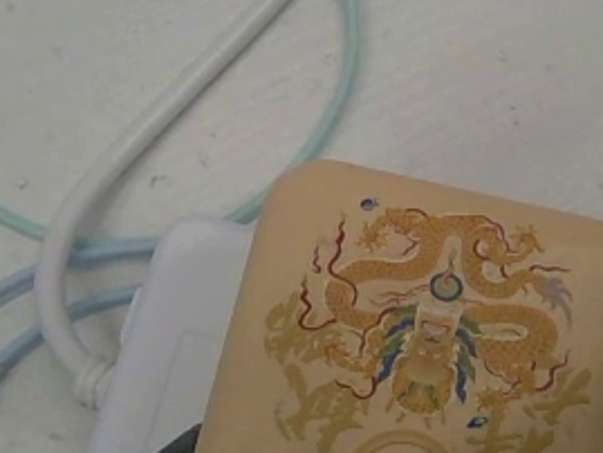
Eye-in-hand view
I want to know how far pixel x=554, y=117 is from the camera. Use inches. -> ~8.8 inches.
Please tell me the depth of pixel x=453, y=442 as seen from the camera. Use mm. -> ~110 millimeters.
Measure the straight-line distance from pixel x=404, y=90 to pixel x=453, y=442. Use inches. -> ~5.3 inches.
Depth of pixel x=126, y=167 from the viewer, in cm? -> ~22.9 centimeters.
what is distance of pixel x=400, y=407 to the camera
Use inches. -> ~4.4 inches.
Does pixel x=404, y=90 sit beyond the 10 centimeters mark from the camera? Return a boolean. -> True
